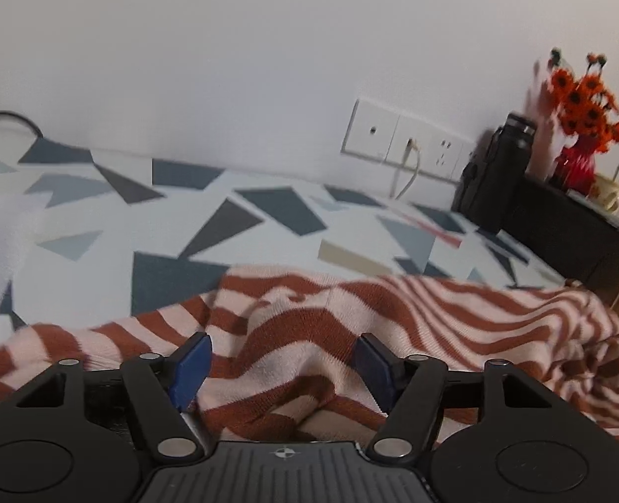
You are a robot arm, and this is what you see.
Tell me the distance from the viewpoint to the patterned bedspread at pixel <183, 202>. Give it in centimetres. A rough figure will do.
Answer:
Around 37 cm
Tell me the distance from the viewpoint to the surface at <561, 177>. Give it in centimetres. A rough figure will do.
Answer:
Around 65 cm
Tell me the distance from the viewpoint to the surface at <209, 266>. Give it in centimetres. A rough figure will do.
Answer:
Around 28 cm
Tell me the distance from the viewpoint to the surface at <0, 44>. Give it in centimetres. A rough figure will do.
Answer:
Around 31 cm
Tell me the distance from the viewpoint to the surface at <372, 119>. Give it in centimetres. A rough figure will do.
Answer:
Around 56 cm
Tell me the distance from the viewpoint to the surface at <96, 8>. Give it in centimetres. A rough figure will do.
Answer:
Around 35 cm
